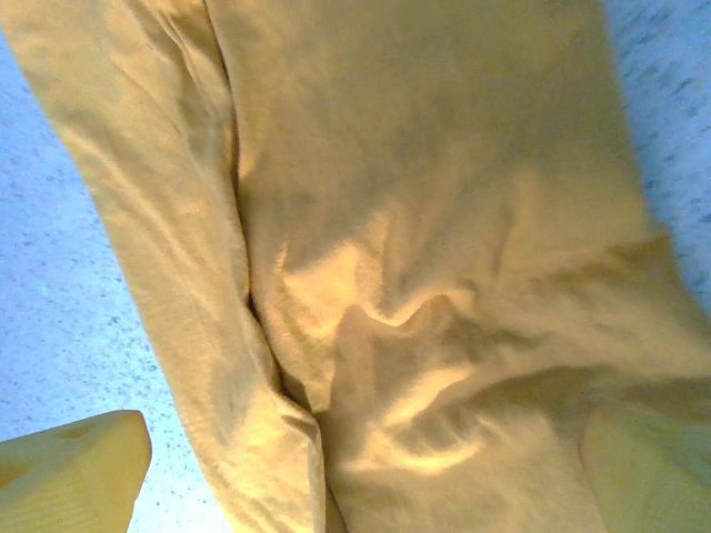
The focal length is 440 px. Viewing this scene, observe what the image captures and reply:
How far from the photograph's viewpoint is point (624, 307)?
0.428 feet

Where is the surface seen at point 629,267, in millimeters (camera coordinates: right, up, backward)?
(80, 1, -127)

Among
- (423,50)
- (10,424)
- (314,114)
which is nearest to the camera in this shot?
(423,50)

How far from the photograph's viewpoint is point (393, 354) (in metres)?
0.163

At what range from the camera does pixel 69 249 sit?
0.856 ft

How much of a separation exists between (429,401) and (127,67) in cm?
19.3

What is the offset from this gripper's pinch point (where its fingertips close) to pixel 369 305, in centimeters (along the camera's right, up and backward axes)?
(0.3, 2.2, -6.6)

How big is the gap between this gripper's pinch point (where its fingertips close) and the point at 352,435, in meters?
0.085

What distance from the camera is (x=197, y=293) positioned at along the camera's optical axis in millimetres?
208

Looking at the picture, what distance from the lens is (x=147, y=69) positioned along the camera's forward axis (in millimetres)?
188

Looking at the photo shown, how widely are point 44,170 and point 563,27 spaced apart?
0.281m

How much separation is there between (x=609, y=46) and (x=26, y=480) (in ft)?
0.532

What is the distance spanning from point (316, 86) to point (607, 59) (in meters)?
0.095

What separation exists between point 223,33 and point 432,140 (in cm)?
9.4

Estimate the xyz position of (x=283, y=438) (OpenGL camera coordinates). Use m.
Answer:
(-0.034, -0.078, -0.202)

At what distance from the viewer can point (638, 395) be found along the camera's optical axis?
133mm

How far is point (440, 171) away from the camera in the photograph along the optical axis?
14.6 centimetres

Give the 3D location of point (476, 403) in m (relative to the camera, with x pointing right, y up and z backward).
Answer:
(0.041, -0.046, -0.151)

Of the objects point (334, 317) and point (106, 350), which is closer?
point (334, 317)

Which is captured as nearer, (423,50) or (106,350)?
(423,50)

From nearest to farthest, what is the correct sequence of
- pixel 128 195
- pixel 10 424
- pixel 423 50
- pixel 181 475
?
1. pixel 423 50
2. pixel 128 195
3. pixel 181 475
4. pixel 10 424

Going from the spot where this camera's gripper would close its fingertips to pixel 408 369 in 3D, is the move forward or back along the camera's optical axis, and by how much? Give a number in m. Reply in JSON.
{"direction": "forward", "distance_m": 0.063}

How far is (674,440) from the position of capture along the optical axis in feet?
0.240

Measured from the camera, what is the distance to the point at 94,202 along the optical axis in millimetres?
224

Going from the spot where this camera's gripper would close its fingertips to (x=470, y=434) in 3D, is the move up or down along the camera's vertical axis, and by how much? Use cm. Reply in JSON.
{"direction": "down", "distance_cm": 2.3}

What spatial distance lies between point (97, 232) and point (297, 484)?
6.94 inches
